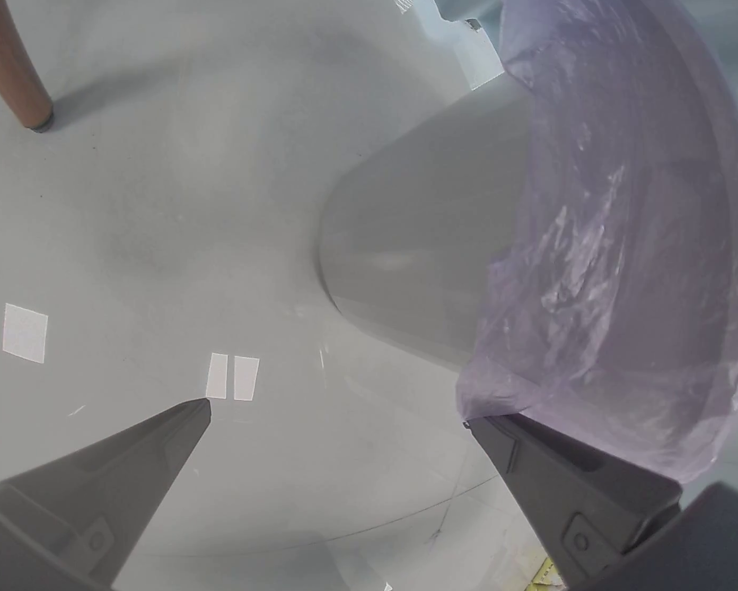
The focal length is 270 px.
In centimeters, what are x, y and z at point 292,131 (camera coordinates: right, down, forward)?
(-6.6, -14.8, 21.6)

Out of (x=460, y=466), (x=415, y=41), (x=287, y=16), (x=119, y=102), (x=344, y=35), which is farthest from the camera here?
(x=460, y=466)

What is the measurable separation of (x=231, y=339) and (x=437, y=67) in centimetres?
45.3

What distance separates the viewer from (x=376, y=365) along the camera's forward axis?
0.931ft

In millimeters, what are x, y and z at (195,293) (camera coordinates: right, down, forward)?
(-129, 1, 182)

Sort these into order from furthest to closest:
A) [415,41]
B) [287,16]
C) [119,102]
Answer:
[415,41], [287,16], [119,102]

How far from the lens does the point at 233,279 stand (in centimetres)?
19.8

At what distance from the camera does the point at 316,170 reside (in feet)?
0.761

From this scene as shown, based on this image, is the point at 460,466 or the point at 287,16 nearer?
the point at 287,16

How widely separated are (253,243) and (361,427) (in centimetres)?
21.3

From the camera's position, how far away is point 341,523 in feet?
0.903

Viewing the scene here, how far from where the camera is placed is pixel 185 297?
0.177 m

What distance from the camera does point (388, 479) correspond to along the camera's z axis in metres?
0.310

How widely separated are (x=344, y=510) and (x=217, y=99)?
0.436 metres

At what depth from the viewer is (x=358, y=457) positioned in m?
0.279

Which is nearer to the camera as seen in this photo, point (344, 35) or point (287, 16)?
point (287, 16)

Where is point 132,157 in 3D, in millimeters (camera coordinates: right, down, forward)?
(-173, -100, 142)

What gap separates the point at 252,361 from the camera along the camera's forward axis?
0.211 meters

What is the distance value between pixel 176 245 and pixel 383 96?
0.273 m

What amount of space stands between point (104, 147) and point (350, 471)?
37.7 cm

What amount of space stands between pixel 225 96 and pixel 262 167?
0.073 meters

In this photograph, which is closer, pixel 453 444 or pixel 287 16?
pixel 287 16

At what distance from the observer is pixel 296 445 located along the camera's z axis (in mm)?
237
